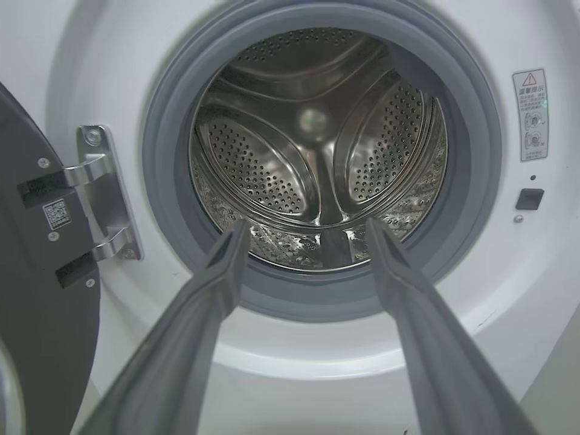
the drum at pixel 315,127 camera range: 64 centimeters
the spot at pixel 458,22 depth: 21 centimeters
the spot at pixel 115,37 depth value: 24 centimeters
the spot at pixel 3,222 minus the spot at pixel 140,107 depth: -5 centimeters
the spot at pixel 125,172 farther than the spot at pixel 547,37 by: 9 centimeters
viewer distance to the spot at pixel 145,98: 26 centimeters
